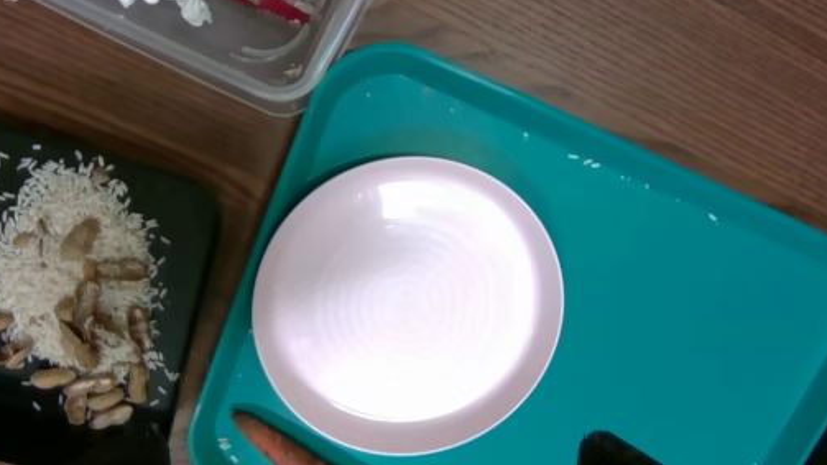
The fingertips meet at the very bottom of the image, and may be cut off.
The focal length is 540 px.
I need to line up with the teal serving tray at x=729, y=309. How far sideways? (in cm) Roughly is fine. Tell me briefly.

Roughly 24 centimetres to the right.

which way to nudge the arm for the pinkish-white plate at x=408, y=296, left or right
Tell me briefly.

Right for the pinkish-white plate at x=408, y=296.

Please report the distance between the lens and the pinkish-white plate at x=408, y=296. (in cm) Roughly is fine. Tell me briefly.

33 centimetres or so.

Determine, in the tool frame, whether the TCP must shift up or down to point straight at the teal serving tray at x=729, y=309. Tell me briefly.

Move the gripper down.

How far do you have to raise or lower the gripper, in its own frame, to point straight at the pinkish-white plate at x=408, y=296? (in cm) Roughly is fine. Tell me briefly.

Move 9 centimetres down.

